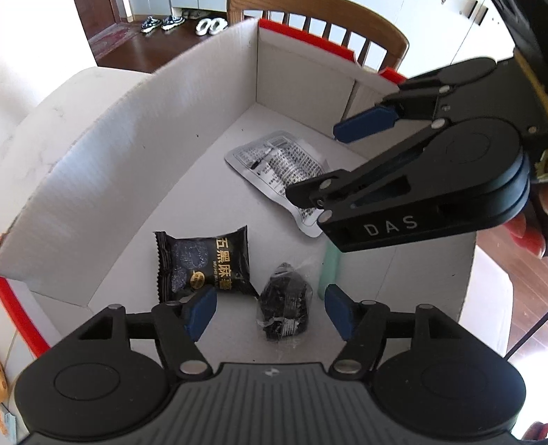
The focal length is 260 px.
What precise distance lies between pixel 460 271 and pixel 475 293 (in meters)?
0.150

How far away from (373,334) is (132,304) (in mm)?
177

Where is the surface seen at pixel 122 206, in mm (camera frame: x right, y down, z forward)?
(-112, -12, 170)

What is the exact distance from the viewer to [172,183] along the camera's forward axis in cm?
21.6

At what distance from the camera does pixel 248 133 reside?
0.251 meters

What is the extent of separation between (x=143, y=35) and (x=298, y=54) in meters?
2.358

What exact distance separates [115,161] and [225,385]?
150 millimetres

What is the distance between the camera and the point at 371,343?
0.221 feet

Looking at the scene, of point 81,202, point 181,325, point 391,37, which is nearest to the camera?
point 181,325

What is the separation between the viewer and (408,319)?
7.9cm

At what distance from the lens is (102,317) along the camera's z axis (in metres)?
0.076

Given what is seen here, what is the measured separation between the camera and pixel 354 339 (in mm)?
70

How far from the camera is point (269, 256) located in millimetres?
204

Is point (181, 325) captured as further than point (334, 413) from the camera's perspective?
Yes

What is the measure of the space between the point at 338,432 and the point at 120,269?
0.662 feet

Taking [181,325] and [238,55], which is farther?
[238,55]

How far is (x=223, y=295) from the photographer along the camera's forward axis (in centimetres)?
18.7

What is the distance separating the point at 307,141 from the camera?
0.255 meters

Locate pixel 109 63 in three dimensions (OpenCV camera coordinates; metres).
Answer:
(-1.291, -1.269, 1.480)

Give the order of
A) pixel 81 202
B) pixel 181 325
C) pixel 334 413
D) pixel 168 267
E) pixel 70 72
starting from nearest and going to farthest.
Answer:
1. pixel 334 413
2. pixel 181 325
3. pixel 81 202
4. pixel 168 267
5. pixel 70 72

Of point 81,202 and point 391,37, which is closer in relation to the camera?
point 81,202

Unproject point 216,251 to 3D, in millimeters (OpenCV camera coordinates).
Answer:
(-40, 20, 179)

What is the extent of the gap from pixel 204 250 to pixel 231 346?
0.073 m
